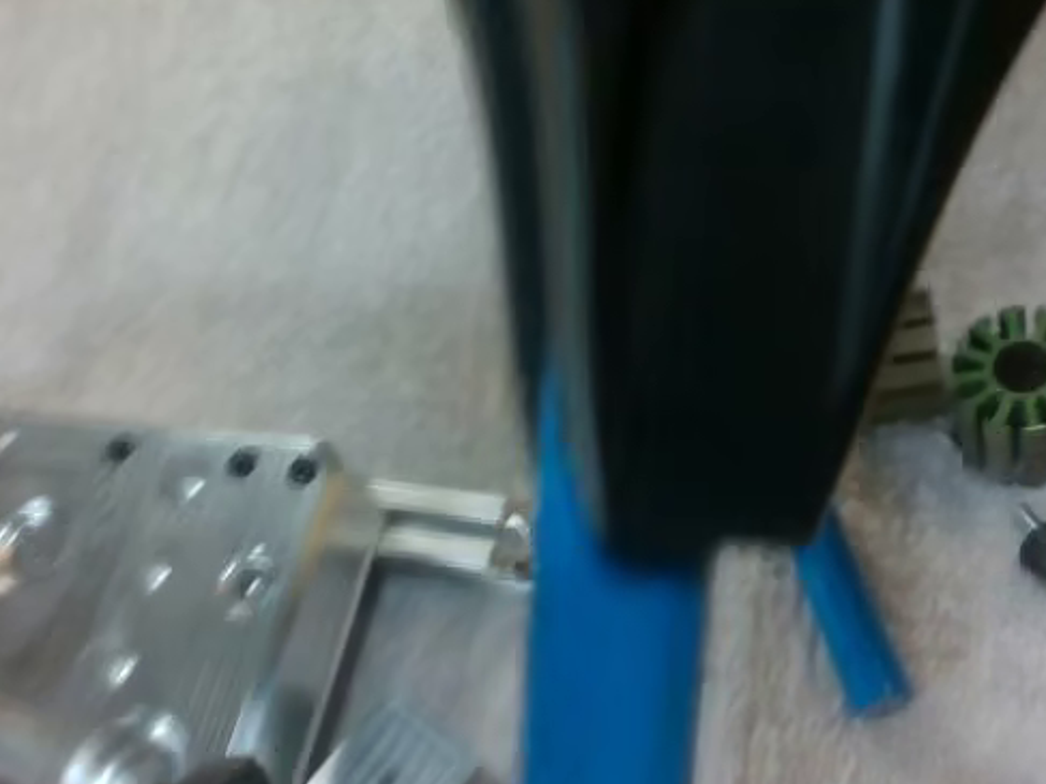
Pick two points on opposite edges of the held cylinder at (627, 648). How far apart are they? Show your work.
True span ~ 1.7 cm
Edge pixels: (529, 642), (700, 653)
Span in the image = sqrt((700 - 529)**2 + (653 - 642)**2) = 171 px
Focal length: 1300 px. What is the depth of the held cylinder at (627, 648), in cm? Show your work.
Depth = focal length * true span / span in the image = 1300 * 1.7 / 171 = 12.9 cm
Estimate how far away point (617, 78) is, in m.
0.092
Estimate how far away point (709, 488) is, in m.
0.111
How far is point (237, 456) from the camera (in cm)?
40.7
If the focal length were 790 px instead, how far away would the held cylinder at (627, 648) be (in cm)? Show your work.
Depth = focal length * true span / span in the image = 790 * 1.7 / 171 = 7.9 cm
